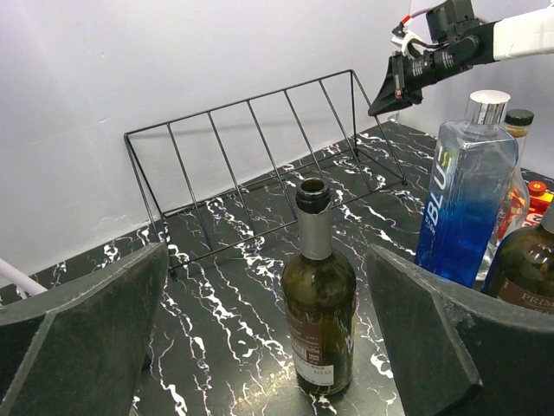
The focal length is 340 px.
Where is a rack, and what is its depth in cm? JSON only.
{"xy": [358, 153], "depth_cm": 87.1}
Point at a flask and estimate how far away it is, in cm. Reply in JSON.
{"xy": [520, 277], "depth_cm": 30.9}
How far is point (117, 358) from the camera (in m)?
0.09
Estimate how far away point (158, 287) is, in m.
0.14
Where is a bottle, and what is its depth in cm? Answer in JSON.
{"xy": [318, 279], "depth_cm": 30.7}
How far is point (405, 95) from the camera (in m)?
0.66
